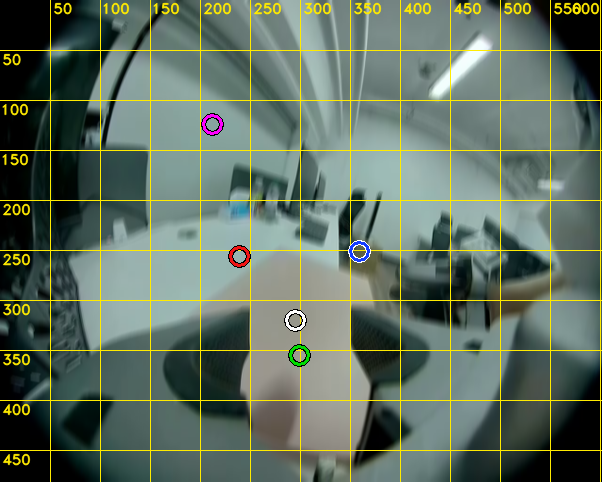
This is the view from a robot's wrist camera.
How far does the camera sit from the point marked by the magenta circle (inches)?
About 23.9 inches from the camera.

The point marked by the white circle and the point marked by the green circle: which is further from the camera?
The point marked by the white circle is the more distant one.

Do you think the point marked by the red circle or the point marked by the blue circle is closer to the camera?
The point marked by the red circle, it seems.

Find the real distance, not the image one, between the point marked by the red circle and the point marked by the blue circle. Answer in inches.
Looks like 85.1 inches.

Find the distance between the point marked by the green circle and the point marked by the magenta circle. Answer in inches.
41.8 inches or so.

